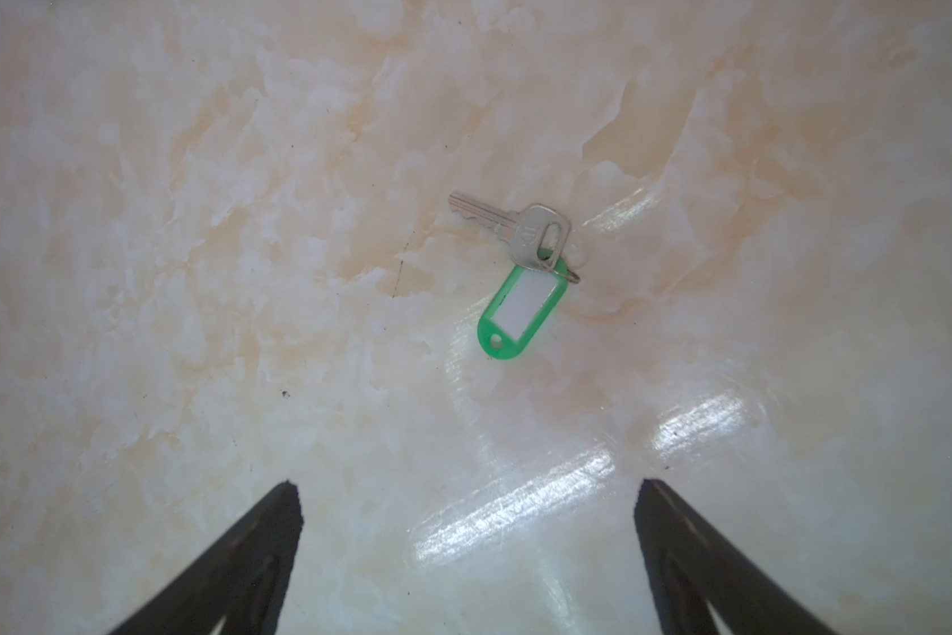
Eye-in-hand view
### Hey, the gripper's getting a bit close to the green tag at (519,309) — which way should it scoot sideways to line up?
right

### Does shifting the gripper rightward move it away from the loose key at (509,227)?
no

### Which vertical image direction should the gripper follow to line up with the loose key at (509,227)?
up

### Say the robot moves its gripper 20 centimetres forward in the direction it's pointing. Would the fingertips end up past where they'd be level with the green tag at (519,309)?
yes

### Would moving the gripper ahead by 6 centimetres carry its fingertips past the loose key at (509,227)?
no

